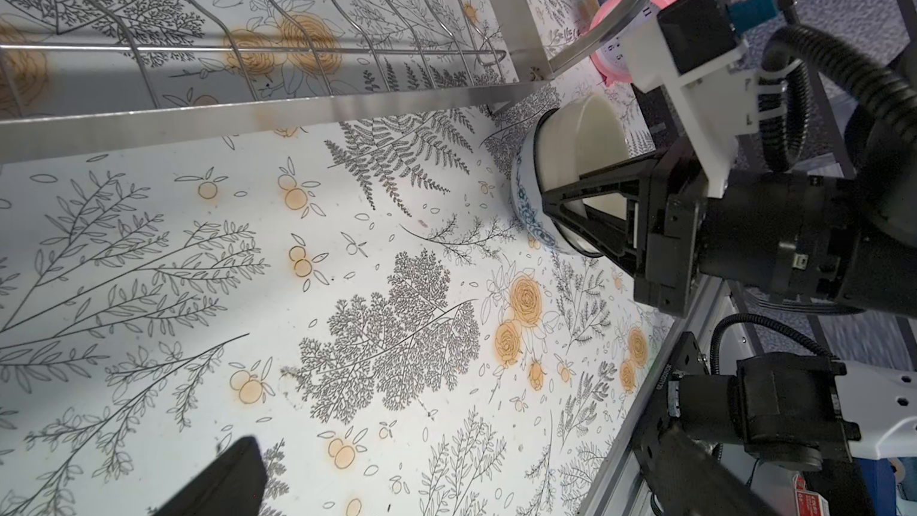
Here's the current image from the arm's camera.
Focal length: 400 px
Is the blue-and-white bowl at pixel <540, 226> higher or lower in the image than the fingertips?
higher

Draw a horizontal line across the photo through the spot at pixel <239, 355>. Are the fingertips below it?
yes

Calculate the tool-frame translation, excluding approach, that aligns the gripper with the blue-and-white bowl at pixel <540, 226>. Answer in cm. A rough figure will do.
6 centimetres to the right, 5 centimetres down

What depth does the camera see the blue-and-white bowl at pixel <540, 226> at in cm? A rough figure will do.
approx. 30 centimetres

